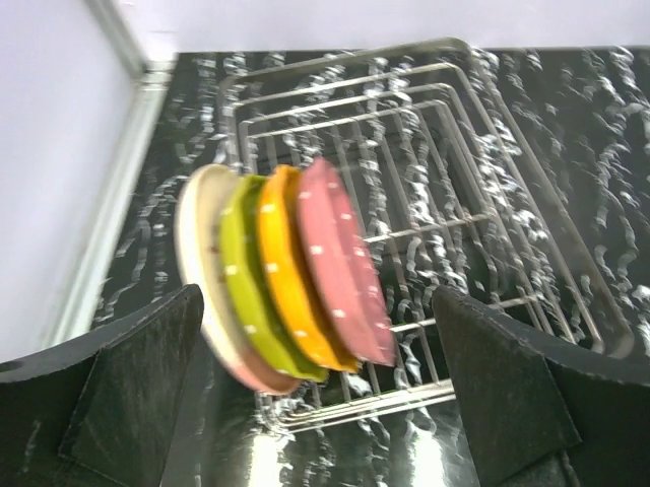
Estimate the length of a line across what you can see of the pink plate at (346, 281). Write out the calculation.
Real span ≈ 16.2 cm
Opposite edges: (306, 169), (375, 362)
Span in pixels = √((375 − 306)² + (362 − 169)²) = 205 px
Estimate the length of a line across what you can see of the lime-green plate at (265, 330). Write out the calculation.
Real span ≈ 14.6 cm
Opposite edges: (233, 193), (291, 375)
Span in pixels = √((291 − 233)² + (375 − 193)²) = 191 px
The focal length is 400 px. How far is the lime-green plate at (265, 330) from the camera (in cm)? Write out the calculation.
Distance from the camera = focal length × real span ÷ span in pixels = 400 × 14.6 ÷ 191 = 30.6 cm
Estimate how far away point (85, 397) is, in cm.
7.6
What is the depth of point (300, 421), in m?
0.405
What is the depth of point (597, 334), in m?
0.428
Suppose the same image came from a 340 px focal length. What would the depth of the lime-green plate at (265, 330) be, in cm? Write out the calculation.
Distance from the camera = focal length × real span ÷ span in pixels = 340 × 14.6 ÷ 191 = 26.0 cm
